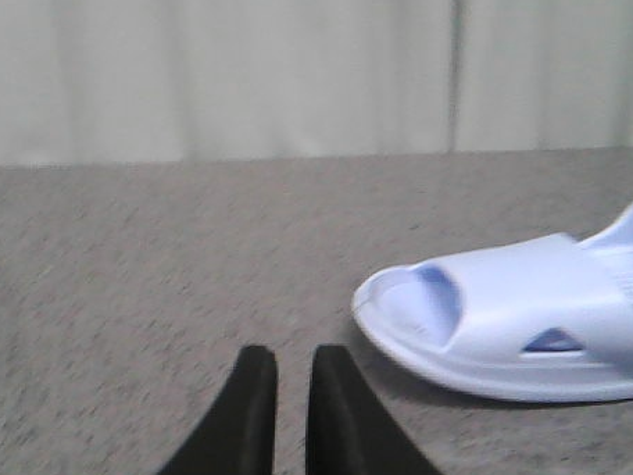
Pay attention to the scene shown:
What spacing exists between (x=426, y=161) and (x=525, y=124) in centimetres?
11.2

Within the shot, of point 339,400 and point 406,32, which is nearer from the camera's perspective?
point 339,400

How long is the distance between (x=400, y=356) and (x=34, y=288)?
0.236 m

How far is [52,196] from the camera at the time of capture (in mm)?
543

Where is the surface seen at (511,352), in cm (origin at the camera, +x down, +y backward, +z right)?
(5.2, -32.1, 8.9)

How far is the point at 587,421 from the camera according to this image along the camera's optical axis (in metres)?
0.339

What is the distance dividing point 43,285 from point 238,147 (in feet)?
0.831

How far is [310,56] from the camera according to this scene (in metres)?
0.603

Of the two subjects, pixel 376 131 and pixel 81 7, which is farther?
pixel 376 131

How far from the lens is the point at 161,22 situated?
22.20 inches

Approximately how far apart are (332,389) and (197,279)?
0.353 meters

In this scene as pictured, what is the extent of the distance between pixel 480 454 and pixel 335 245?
0.205 metres

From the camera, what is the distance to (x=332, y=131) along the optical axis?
63.8 cm

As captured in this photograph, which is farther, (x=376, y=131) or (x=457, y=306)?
(x=376, y=131)

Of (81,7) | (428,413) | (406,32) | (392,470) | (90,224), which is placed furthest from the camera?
(406,32)

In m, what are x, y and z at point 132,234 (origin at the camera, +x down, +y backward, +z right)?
(-0.003, -0.492, -0.133)

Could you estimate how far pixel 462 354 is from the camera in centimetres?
32.0

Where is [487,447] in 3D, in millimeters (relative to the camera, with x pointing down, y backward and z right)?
(95, -321, 78)

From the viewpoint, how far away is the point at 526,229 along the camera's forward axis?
1.719 feet

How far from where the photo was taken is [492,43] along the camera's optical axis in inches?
24.41

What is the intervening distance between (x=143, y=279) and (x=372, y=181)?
0.238 meters

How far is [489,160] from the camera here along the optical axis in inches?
25.67

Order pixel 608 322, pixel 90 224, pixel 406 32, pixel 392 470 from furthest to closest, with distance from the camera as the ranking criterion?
pixel 406 32 > pixel 90 224 > pixel 608 322 > pixel 392 470
